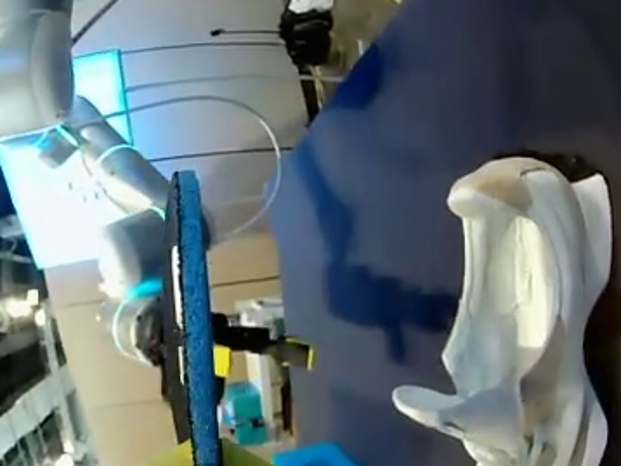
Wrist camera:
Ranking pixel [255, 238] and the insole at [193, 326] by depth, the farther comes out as pixel [255, 238].
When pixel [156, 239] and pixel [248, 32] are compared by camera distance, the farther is pixel [248, 32].
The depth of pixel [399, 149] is 17.6 inches.
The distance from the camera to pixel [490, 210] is 8.4 inches.
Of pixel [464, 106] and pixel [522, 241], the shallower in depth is pixel [522, 241].
